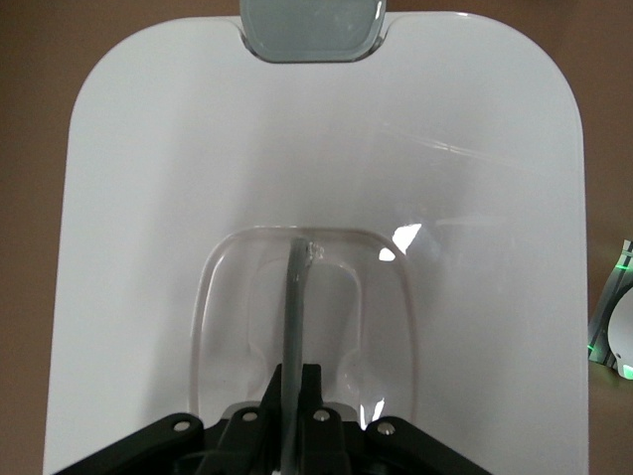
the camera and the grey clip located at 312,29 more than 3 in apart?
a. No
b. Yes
b.
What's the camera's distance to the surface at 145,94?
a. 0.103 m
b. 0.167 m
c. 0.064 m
b.
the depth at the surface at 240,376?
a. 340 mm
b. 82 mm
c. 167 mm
c.
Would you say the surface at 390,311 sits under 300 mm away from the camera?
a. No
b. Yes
b.
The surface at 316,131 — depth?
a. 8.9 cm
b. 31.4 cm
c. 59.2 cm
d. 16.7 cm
d.
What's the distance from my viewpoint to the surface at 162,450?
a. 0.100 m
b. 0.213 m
a.
